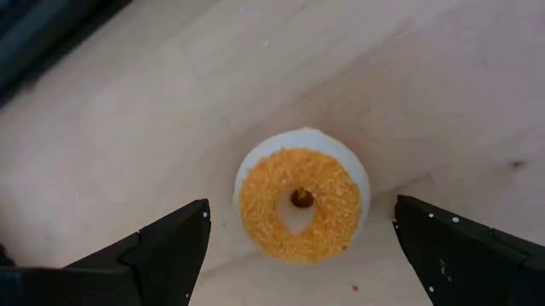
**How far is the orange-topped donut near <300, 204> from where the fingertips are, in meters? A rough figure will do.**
0.02

